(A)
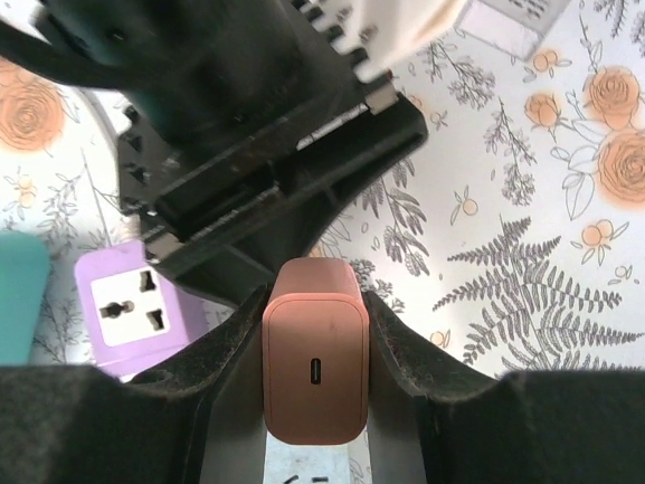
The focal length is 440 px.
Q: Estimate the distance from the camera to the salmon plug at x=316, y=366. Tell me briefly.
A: I'd say 4.4 in.
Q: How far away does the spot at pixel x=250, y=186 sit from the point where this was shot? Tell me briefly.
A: I'd say 5.5 in.
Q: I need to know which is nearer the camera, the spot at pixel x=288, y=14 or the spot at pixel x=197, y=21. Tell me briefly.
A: The spot at pixel x=197, y=21 is closest.
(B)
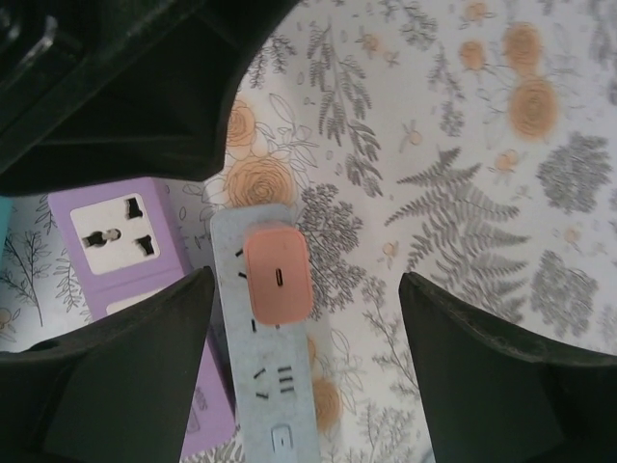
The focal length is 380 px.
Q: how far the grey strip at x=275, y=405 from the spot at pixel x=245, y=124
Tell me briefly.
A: 6.4 in or so.
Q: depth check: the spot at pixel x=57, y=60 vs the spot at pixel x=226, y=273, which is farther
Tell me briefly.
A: It would be the spot at pixel x=226, y=273.
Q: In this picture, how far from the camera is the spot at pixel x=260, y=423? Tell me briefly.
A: 8.5 in.
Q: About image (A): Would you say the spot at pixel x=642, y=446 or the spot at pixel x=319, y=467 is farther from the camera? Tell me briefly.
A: The spot at pixel x=319, y=467 lies farther out.
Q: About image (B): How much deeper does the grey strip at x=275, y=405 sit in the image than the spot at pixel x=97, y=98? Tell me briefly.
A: Close to 5.2 in.
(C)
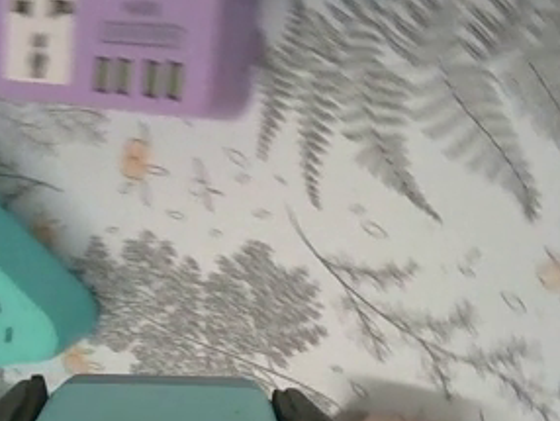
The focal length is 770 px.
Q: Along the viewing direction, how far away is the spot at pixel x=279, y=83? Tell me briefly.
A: Estimated at 11.4 in.
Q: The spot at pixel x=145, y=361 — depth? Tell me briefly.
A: It's about 12.8 in away.
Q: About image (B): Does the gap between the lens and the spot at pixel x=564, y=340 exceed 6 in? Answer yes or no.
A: yes
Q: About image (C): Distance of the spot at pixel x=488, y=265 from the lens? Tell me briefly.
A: It's about 10.4 in away.
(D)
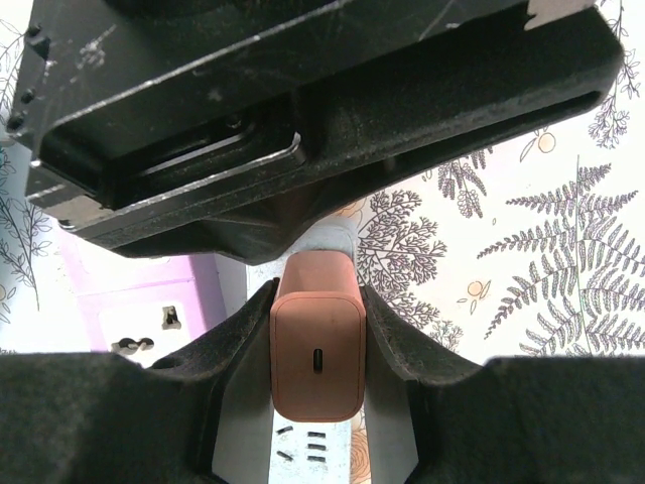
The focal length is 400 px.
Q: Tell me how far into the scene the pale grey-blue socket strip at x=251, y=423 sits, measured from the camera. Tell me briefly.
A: Somewhere near 3.2 in.
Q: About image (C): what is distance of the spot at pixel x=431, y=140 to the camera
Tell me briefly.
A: Estimated at 10.6 in.
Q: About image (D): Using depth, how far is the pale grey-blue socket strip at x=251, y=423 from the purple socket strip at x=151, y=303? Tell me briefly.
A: It comes to 3.7 in.
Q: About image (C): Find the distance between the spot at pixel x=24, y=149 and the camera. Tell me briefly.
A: Depth: 13.5 in.
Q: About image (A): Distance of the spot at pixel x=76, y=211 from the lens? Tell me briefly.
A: Maybe 9.8 in.
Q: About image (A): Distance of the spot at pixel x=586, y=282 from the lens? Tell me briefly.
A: That's 9.3 in.
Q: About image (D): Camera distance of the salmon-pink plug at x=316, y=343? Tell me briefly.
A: Around 4.4 in.
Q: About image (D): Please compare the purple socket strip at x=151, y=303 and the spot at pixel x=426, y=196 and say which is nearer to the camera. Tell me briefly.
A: The purple socket strip at x=151, y=303 sits closer.
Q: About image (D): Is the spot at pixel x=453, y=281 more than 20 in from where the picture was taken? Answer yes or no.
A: no
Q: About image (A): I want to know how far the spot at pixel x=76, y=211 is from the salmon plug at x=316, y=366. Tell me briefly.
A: 7.9 in or so.
